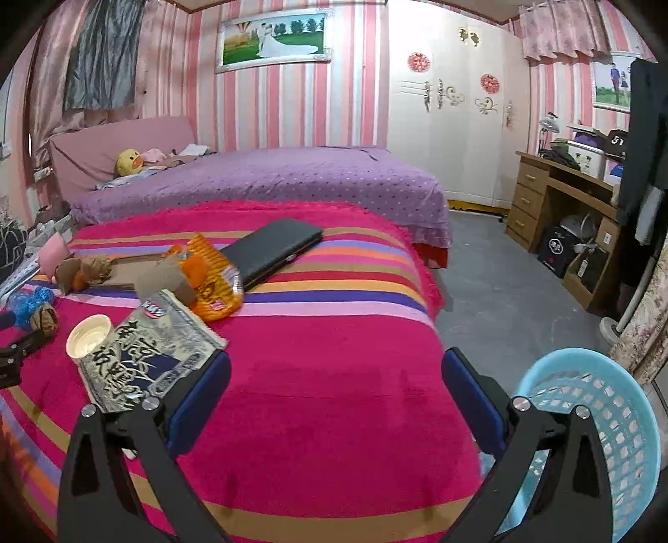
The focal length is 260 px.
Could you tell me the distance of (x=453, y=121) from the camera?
1881 mm

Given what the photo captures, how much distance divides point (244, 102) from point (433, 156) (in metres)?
2.126

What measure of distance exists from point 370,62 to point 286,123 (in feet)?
3.856

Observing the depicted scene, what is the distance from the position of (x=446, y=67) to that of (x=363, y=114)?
3.538ft

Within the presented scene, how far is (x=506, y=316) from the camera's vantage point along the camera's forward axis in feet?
3.181

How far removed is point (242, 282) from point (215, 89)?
10.417ft

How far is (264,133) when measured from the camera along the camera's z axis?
2522 millimetres

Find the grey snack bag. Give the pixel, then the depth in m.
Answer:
(146, 351), 0.149 m

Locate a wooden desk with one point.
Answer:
(560, 201)

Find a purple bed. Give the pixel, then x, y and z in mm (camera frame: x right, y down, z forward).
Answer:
(272, 180), at (-249, -371, 949)

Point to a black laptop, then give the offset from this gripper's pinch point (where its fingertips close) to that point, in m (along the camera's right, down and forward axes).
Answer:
(272,251), offset (-0.075, -0.063, 0.165)

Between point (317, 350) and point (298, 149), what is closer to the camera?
point (317, 350)

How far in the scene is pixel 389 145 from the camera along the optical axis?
6.707ft

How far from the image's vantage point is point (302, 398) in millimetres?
154

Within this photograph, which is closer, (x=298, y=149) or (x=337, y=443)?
(x=337, y=443)

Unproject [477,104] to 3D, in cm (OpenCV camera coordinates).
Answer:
(134.3, -160.1, 176.0)

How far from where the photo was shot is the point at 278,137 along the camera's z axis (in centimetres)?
255.4

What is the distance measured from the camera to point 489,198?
2.223 metres

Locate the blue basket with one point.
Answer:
(630,445)

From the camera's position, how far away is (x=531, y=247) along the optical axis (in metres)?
1.545

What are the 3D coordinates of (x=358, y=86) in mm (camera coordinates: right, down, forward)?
(252, -2030, 2241)

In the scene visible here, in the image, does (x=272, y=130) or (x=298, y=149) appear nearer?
(x=298, y=149)
